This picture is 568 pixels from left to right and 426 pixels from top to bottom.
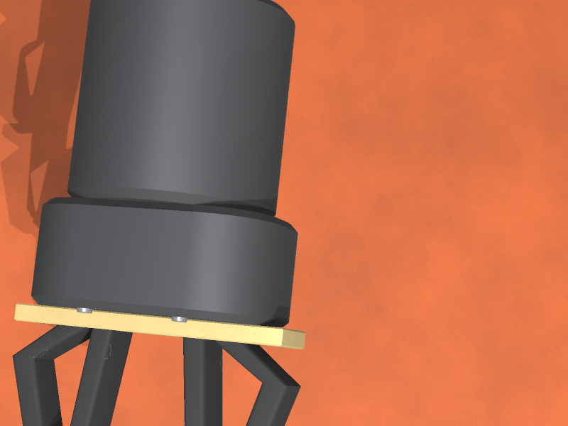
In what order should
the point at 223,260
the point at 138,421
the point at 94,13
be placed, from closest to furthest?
the point at 223,260
the point at 94,13
the point at 138,421

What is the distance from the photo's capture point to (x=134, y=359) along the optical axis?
743mm

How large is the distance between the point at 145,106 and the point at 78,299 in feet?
0.216

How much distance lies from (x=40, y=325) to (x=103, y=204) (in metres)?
0.341

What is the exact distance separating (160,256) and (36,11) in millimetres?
397

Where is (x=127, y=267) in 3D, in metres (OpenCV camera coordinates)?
(-0.050, 0.017, 0.412)

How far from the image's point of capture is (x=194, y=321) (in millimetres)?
421

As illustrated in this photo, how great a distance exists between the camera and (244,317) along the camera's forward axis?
16.03 inches

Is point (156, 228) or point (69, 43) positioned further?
point (69, 43)

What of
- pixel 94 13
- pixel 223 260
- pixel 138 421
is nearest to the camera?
pixel 223 260

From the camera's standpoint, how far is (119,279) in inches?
16.23

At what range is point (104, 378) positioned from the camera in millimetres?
435

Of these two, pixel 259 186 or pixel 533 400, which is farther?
pixel 533 400

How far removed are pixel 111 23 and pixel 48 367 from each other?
0.401ft

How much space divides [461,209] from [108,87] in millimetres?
383

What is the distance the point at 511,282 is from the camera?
75.9 centimetres

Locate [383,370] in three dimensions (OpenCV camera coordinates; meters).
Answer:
(0.058, 0.092, 0.749)

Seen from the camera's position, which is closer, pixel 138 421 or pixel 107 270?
pixel 107 270

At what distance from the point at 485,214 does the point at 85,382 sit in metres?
0.383

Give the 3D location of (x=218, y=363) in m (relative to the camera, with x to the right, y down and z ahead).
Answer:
(-0.022, 0.051, 0.433)

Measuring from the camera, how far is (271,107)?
0.428 m

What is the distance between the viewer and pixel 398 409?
74.6 centimetres

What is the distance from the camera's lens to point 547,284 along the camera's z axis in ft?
2.493
